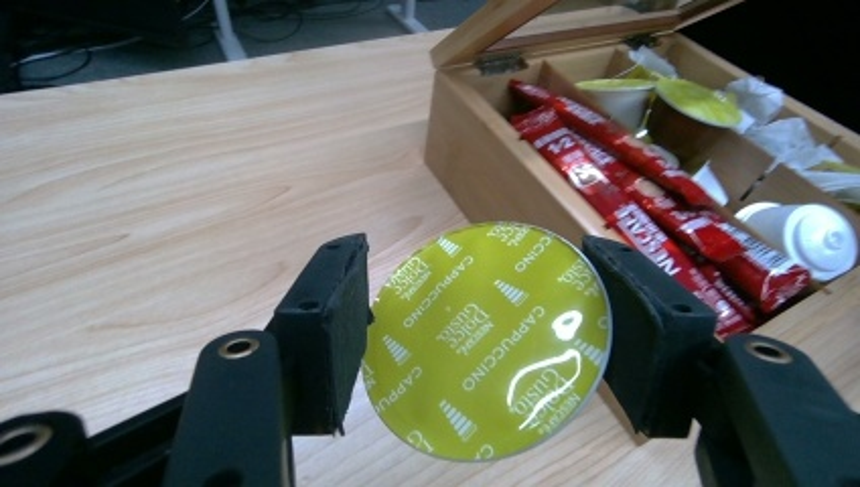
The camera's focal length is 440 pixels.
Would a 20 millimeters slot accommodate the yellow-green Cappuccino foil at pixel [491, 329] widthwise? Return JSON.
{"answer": false}

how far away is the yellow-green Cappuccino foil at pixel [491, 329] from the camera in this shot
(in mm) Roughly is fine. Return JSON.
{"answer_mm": 80}

